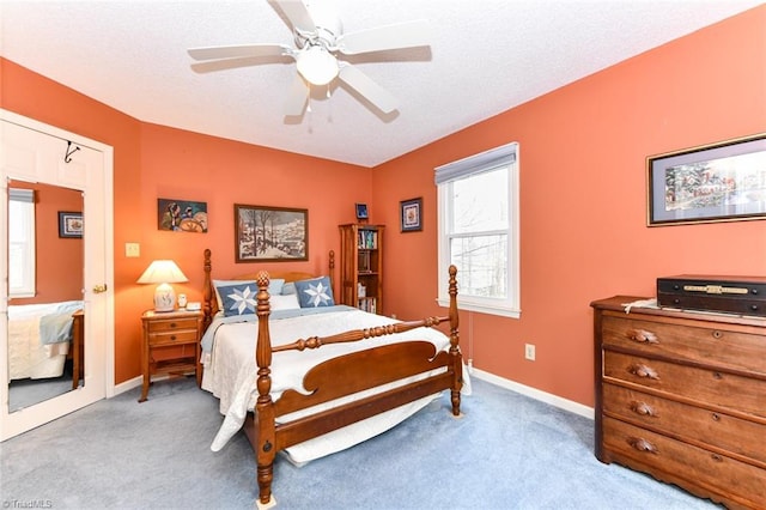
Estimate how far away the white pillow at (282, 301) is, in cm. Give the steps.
Edge pixels: (269, 303), (298, 300)
True span ≈ 31.0 cm
Span in pixels = sqrt((298 - 269)^2 + (303 - 300)^2) = 29 px
Focal length ≈ 320 px
Distance = focal length * true span / span in pixels = 320 * 31.0 / 29 = 342.1 cm
